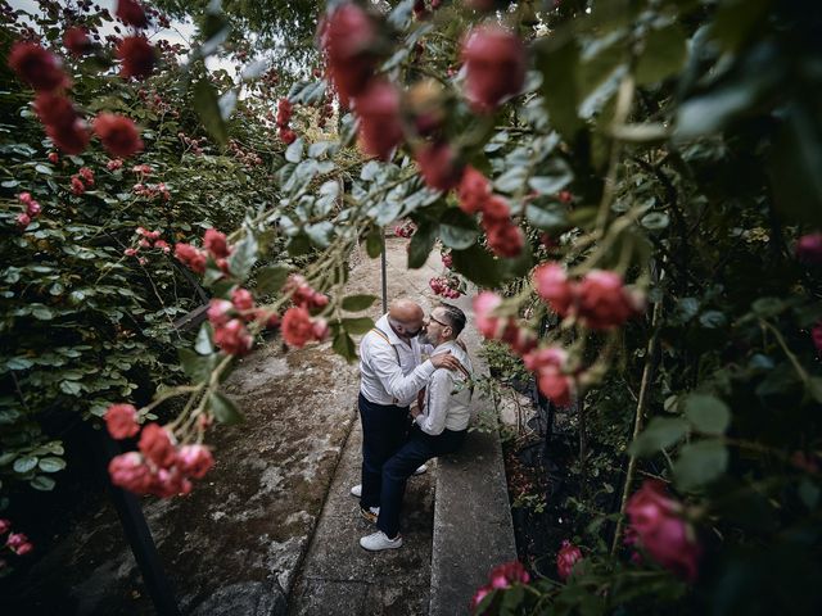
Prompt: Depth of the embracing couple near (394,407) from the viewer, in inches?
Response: The depth is 106.7 inches.

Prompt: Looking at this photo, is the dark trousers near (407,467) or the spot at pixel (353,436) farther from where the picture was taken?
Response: The spot at pixel (353,436), it's more distant.

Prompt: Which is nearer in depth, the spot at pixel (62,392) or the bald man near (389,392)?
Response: Going with the spot at pixel (62,392).

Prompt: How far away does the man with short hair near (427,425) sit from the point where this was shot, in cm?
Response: The camera is 258.3 centimeters from the man with short hair near (427,425).

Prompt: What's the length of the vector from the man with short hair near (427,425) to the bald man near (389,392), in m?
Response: Straight line: 0.300 meters.

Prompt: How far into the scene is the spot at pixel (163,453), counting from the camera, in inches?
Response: The spot at pixel (163,453) sits about 38.5 inches away.

